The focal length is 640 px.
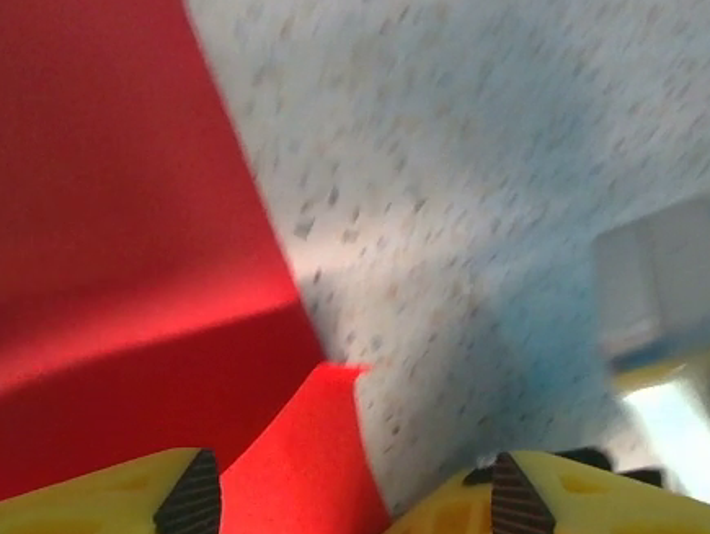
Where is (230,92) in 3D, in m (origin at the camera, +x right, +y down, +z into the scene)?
(-0.025, -0.036, 0.128)

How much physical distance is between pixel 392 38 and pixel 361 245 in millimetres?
48

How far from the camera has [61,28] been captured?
0.110 metres

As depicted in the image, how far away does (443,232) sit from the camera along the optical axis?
16.3 cm

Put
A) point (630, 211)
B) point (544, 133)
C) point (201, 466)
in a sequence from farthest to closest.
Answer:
point (630, 211) → point (544, 133) → point (201, 466)

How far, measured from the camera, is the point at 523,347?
18.7 centimetres

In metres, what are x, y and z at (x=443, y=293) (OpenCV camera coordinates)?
(0.023, 0.007, 0.167)

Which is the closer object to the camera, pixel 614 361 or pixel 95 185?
pixel 614 361

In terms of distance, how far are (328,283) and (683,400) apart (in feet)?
0.266

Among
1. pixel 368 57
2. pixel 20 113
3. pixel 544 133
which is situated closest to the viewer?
pixel 20 113

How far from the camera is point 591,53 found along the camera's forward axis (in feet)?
0.585

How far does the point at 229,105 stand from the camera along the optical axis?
12.8 centimetres

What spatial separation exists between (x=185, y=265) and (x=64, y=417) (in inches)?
1.47

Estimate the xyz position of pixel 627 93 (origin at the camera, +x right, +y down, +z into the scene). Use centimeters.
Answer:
(8.2, -5.2, 18.9)

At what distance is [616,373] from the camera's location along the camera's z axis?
0.304 feet

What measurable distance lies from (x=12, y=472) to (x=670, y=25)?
0.211 metres

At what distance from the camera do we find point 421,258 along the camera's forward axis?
0.530 ft

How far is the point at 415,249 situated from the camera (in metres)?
0.160

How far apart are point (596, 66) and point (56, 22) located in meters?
0.142

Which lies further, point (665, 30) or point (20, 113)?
point (665, 30)

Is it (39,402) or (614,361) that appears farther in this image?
(39,402)

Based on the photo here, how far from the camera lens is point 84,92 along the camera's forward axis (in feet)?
0.373

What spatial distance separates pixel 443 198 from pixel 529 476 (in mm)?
92
